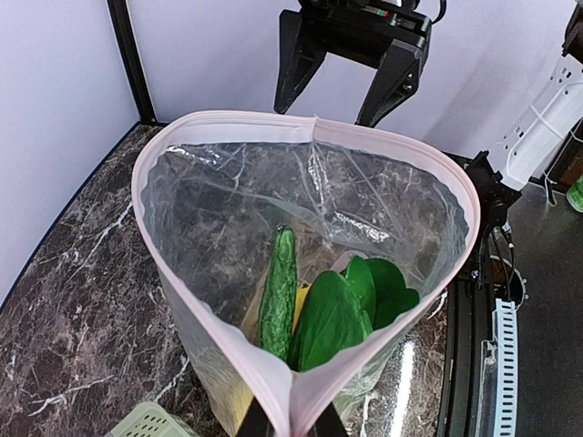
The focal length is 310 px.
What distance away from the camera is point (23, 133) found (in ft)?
1.345

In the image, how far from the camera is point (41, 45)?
38.5 cm

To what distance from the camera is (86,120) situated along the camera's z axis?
0.559m

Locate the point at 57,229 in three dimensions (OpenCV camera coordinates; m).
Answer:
(-0.434, 0.020, 0.493)

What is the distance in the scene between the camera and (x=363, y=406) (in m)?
0.325

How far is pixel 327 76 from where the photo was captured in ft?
1.879

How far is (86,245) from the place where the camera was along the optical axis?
0.473 meters

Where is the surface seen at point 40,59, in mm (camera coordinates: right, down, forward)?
(-444, -292, 397)

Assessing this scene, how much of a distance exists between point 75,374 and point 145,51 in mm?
670

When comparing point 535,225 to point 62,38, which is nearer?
point 62,38

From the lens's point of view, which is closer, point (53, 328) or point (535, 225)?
point (53, 328)

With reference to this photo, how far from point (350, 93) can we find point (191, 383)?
581 mm

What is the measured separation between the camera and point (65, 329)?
0.377 metres

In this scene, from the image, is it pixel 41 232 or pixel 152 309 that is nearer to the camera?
pixel 152 309

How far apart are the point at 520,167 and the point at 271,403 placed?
1.379ft

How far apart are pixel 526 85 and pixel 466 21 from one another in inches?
7.10

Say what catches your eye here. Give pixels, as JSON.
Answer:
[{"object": "dark green cucumber", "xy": [278, 296]}]

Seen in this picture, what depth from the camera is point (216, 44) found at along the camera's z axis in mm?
568
